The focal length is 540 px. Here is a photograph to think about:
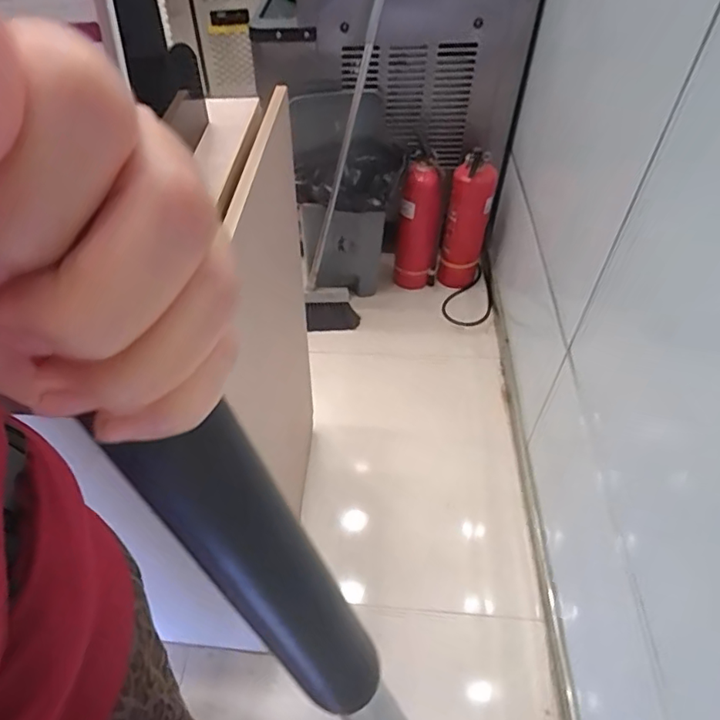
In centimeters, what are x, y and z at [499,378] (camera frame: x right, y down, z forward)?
(38.3, 5.5, 155.1)

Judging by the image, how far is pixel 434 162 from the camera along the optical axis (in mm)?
1674

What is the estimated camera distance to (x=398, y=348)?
5.500 feet

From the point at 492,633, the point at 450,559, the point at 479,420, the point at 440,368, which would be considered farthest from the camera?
the point at 440,368

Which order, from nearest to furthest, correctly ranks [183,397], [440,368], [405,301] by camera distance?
[183,397], [440,368], [405,301]

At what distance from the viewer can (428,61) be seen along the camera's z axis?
1471mm

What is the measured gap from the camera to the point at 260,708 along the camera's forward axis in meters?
1.007

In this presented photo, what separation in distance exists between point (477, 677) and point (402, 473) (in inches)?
19.29

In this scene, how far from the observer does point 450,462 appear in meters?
1.366

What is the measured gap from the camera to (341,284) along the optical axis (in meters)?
1.743

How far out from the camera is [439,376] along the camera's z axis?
1.572 metres

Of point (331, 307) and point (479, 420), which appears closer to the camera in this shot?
point (479, 420)

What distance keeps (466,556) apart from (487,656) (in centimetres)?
21.2

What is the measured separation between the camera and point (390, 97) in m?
1.608

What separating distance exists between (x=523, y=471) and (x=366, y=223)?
809mm

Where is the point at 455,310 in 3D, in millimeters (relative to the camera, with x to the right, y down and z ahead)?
(295, -151, 1761)

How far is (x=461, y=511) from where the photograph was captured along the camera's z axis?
4.310ft

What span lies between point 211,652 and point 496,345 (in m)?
1.116

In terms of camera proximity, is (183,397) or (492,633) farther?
(492,633)

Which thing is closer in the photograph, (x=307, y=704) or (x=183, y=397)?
(x=183, y=397)

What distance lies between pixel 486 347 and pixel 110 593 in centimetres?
142.1

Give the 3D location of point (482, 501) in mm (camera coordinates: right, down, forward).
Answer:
(288, 339, 1294)

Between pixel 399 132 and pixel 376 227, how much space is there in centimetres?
29.1
